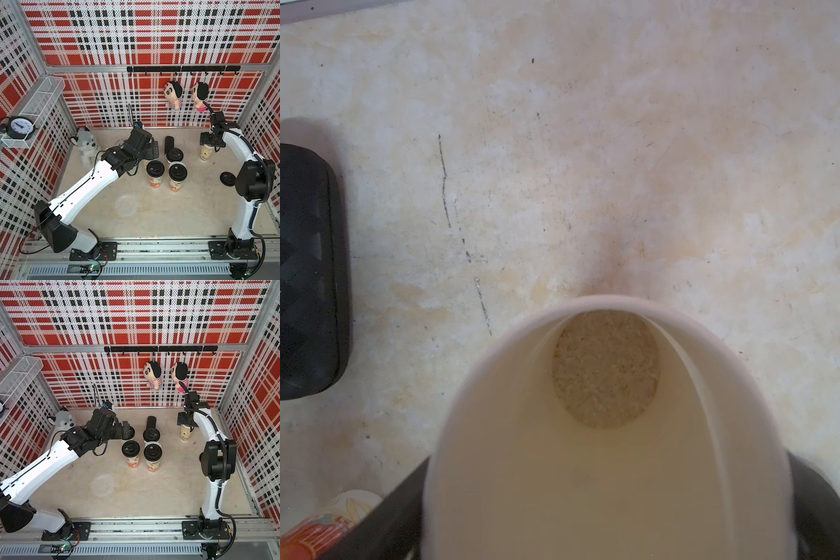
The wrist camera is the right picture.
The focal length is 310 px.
| the black oblong case at x=280, y=271 offset from gripper (L/R) | 21.4 centimetres left |
| the black oblong case at x=280, y=271 distance from lens | 20.6 centimetres |
